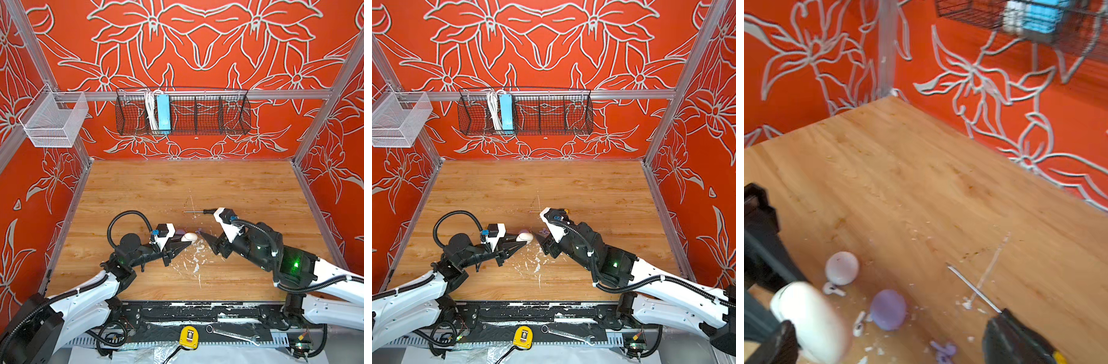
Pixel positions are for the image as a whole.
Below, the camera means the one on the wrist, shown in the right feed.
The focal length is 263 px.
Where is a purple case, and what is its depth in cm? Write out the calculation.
Location: (889, 315)
Edge pixels: (870, 310), (906, 310)
Apparent size = 906 − 870 = 36 px
True size ≈ 5.0 cm
Depth = focal length × true size ÷ apparent size = 263 × 5.0 ÷ 36 = 36.5 cm
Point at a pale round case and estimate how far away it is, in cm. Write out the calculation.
Location: (842, 267)
Edge pixels: (825, 268), (859, 268)
Apparent size = 859 − 825 = 34 px
True size ≈ 5.2 cm
Depth = focal length × true size ÷ apparent size = 263 × 5.2 ÷ 34 = 40.2 cm
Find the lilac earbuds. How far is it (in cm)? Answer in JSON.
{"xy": [947, 355], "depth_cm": 33.2}
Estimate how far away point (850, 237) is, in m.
0.46
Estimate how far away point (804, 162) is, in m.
0.60
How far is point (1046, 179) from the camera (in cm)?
62.8
